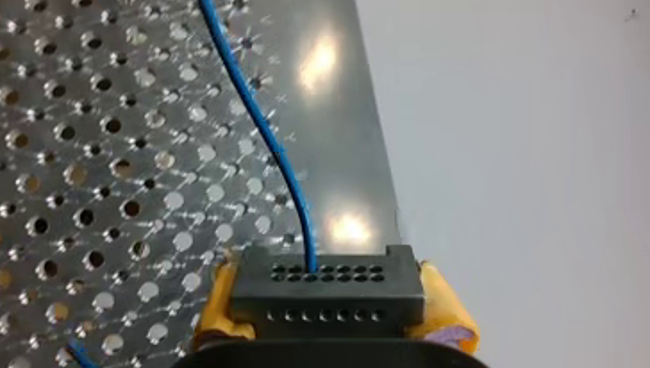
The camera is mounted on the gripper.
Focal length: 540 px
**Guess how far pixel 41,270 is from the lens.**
0.238 m from the camera.

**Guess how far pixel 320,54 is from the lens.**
0.280 m from the camera.

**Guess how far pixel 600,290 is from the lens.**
0.320 m from the camera.

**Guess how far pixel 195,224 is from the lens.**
0.257 m from the camera.

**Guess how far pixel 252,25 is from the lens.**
0.272 m from the camera.

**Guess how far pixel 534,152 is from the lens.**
0.315 m from the camera.

